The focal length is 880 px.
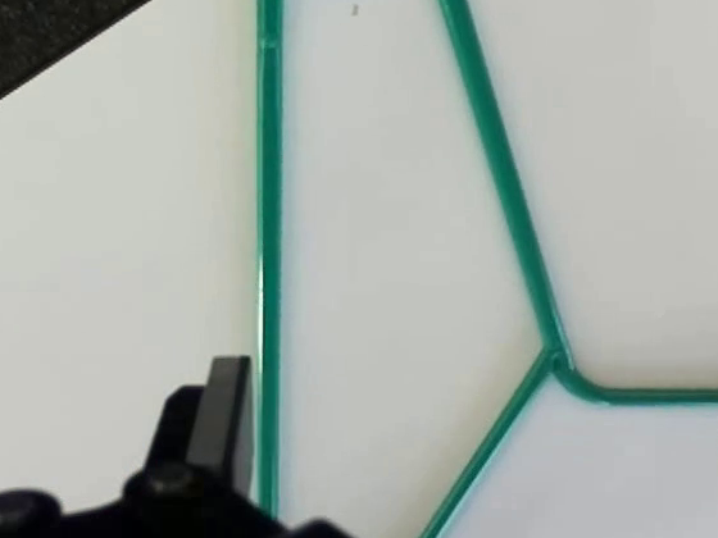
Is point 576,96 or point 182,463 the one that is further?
point 576,96

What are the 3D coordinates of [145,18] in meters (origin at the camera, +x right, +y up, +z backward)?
(-0.073, 0.085, -0.296)

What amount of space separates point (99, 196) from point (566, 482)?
238mm

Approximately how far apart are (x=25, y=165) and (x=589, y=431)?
0.26 meters

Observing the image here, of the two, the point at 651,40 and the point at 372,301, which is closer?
the point at 651,40

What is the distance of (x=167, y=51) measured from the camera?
30.2cm

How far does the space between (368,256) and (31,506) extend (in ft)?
0.80

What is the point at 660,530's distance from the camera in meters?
0.41

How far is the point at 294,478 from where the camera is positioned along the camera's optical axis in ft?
1.28

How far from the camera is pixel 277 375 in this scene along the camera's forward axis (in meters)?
0.36

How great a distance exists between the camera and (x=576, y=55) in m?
0.31

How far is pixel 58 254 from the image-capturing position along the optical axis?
33.5 cm

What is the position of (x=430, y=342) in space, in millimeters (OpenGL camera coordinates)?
(29, -30, -362)

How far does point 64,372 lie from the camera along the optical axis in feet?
1.18

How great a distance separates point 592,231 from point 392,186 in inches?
3.15

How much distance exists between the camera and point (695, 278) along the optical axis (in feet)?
1.17

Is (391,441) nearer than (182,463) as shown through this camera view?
No

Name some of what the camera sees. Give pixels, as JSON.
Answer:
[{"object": "coat hanger", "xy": [500, 159]}]
